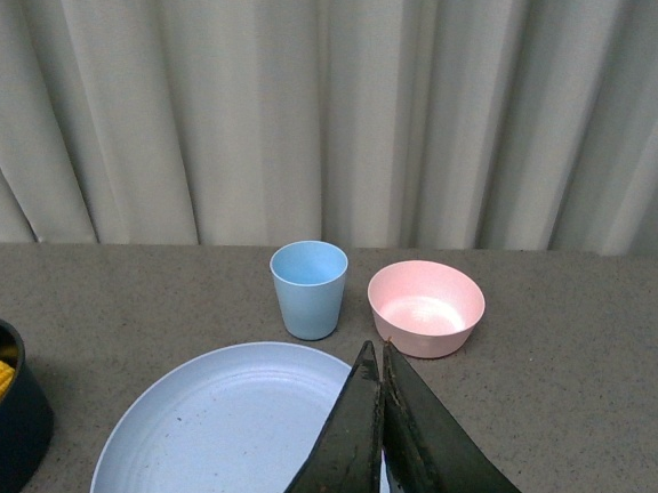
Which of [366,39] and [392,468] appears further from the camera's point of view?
[366,39]

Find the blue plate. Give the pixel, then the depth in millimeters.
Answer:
(225, 427), 378 millimeters

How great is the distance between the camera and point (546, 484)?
343mm

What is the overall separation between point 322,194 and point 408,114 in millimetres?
152

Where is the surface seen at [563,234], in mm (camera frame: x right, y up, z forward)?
(338, 17, 652)

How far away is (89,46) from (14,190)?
8.88 inches

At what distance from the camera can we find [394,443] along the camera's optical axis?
0.081m

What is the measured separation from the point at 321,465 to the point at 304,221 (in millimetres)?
555

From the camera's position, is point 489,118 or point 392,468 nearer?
point 392,468

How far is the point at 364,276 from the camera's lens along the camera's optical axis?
0.583 m

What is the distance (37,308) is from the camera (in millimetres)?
521

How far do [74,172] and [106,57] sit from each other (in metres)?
0.182

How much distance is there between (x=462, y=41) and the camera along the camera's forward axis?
509 mm

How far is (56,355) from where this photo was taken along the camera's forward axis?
459 millimetres

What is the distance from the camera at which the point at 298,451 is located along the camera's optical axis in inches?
14.21

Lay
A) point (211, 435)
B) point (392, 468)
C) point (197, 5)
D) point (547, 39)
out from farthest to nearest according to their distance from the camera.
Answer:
point (547, 39) > point (197, 5) > point (211, 435) > point (392, 468)

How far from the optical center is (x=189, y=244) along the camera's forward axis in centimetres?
63.8

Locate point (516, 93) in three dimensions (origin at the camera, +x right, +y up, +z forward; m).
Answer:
(0.231, 0.189, 0.557)
